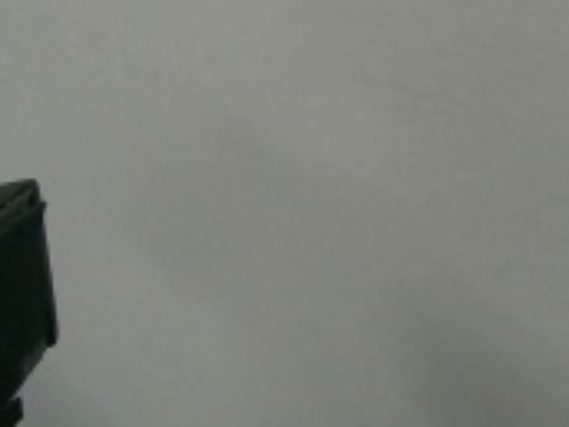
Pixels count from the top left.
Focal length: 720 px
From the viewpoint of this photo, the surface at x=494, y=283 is 6.3 inches away.
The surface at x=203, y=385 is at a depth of 6.4 inches.
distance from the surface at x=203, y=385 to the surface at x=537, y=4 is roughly 5.1 inches
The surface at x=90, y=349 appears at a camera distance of 6.6 inches.
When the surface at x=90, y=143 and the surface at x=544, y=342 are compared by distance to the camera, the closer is the surface at x=544, y=342.
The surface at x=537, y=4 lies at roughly 7.3 inches from the camera.
